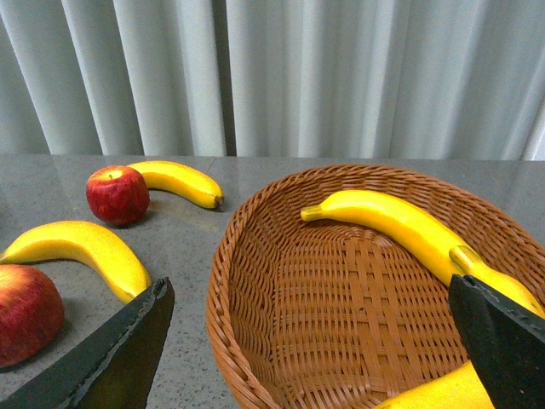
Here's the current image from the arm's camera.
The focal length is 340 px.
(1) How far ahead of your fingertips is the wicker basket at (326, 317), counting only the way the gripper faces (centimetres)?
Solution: 11.8cm
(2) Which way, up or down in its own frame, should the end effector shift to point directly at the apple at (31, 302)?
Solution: Down
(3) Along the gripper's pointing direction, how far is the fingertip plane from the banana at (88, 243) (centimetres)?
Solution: 19.0cm
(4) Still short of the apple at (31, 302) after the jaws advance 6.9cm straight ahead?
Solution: Yes
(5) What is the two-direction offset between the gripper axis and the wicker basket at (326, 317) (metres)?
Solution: Right 0.035m, down 0.144m
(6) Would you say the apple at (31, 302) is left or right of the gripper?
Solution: Left
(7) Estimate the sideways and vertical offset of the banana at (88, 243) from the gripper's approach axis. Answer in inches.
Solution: Left 7.4in, down 4.9in
